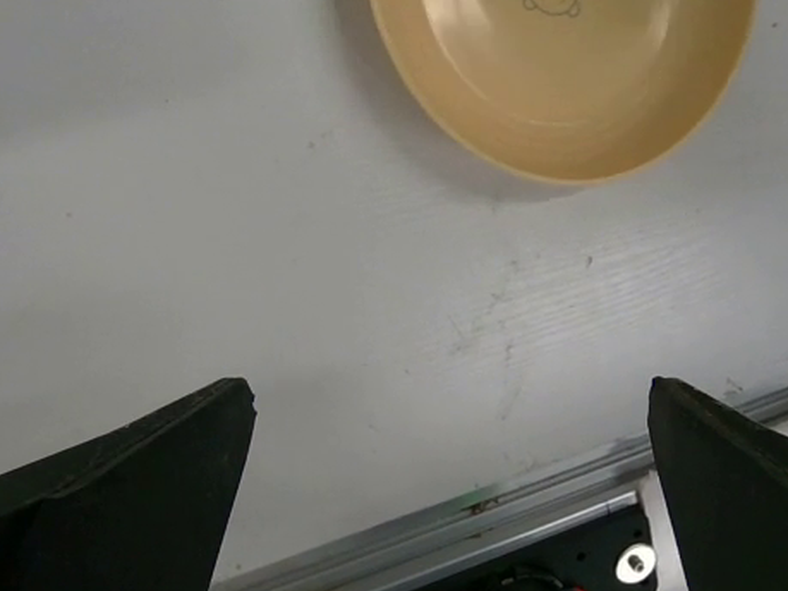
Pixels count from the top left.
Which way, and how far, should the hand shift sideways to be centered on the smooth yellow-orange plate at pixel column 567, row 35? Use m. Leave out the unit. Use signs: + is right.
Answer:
0.054
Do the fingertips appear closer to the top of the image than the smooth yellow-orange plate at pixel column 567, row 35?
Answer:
no
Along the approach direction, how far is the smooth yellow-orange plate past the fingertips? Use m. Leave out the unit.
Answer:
0.234
